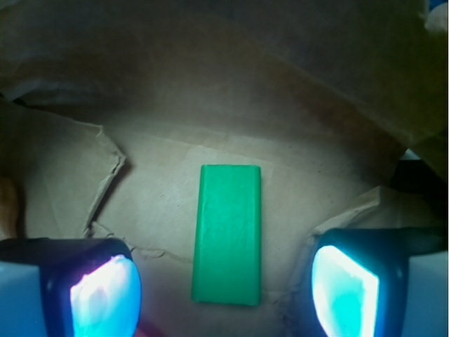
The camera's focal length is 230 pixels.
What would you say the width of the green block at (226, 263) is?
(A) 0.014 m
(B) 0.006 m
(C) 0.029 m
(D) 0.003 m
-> C
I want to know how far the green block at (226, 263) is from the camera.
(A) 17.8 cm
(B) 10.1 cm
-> B
